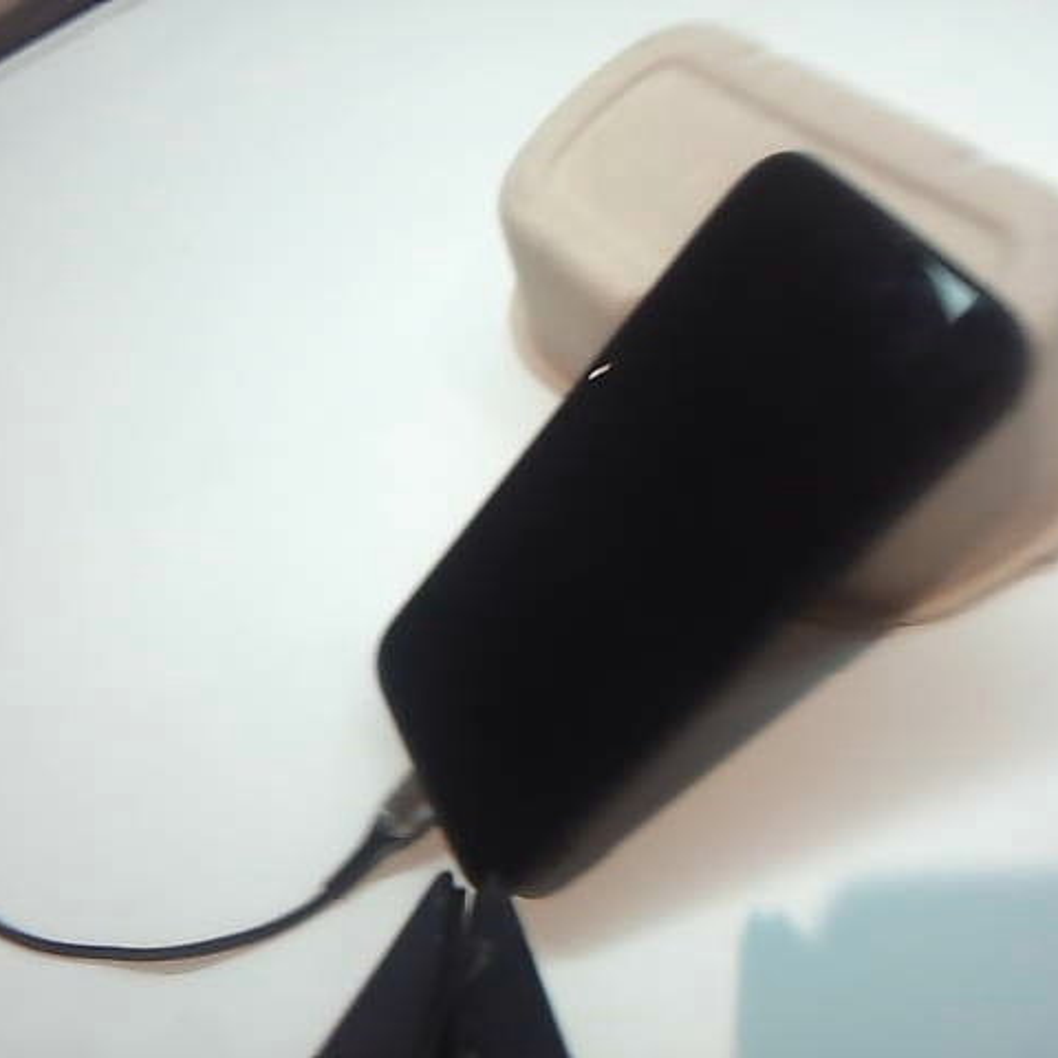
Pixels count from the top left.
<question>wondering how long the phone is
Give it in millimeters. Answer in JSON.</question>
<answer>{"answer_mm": 161}</answer>
